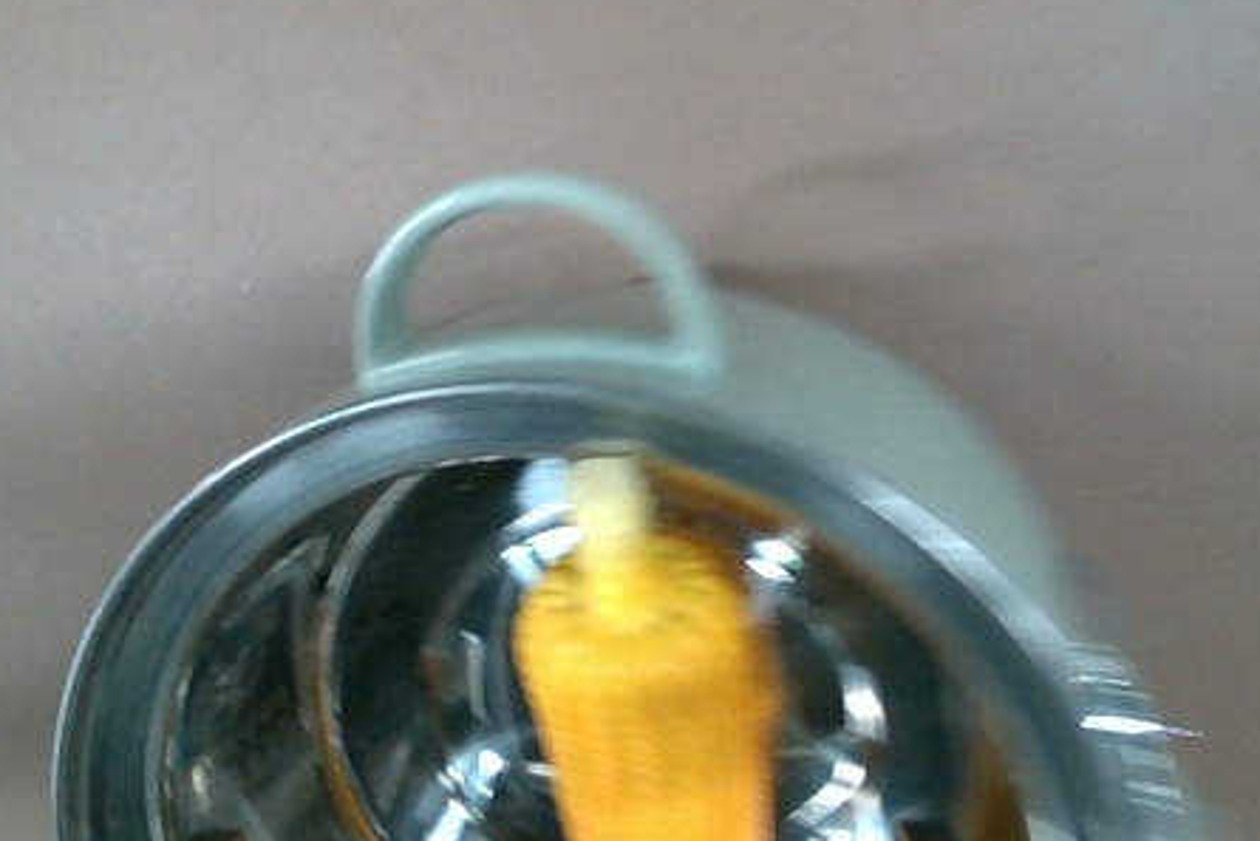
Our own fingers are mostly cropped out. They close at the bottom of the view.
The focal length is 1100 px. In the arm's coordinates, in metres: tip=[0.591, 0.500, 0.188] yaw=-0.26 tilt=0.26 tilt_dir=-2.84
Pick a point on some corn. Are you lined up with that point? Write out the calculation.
Corn: pixel (649, 669)
Going straight down, the gripper lands at: (689, 601)
Gap right in the picture: about -0.009 m
Gap up in the picture: about -0.015 m
Picture right, in the arm's axes = (cos(yaw), sin(yaw)) = (cos(-0.26), sin(-0.26)) = (0.966, -0.257)
Picture up, in the arm's axes = (-sin(yaw), cos(yaw)) = (0.257, 0.966)
Move = gap right * picture right + gap up * picture up = -0.009 * (0.966, -0.257) + (-0.015) * (0.257, 0.966) = (-0.013, -0.012) m
Goal = tip + move = (0.591, 0.500) + (-0.013, -0.012) = (0.578, 0.488) m
Length of the move = sqrt((-0.013)^2 + (-0.012)^2) = 0.018 m
Lined up (within 0.02 m)? 0.018 < 0.02, so yes
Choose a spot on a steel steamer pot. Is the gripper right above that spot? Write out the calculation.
Steel steamer pot: pixel (295, 669)
Going straight down, the gripper lands at: (689, 601)
Gap right in the picture: about -0.116 m
Gap up in the picture: about -0.038 m
Picture right, in the arm's axes = (cos(yaw), sin(yaw)) = (cos(-0.26), sin(-0.26)) = (0.966, -0.257)
Picture up, in the arm's axes = (-sin(yaw), cos(yaw)) = (0.257, 0.966)
Move = gap right * picture right + gap up * picture up = -0.116 * (0.966, -0.257) + (-0.038) * (0.257, 0.966) = (-0.122, -0.007) m
Goal = tip + move = (0.591, 0.500) + (-0.122, -0.007) = (0.469, 0.493) m
Length of the move = sqrt((-0.122)^2 + (-0.007)^2) = 0.122 m
Lined up (within 0.02 m)? 0.122 >= 0.02, so no
